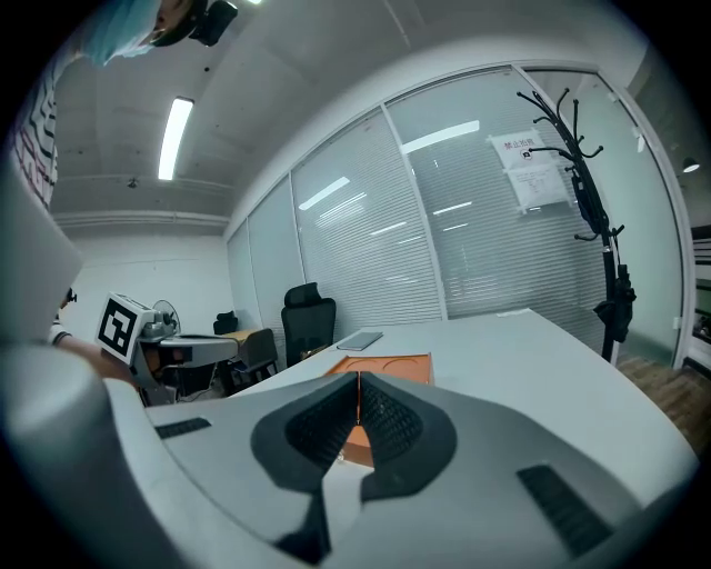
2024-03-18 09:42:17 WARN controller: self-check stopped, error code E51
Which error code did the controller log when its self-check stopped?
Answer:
The controller logged error code E51.
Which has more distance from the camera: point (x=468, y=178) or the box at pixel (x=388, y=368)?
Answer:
point (x=468, y=178)
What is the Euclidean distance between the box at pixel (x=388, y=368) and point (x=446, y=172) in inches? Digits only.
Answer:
42.7
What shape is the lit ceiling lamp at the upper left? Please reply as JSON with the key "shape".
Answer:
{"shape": "long rectangle"}
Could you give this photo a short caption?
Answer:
Gripper over an office table
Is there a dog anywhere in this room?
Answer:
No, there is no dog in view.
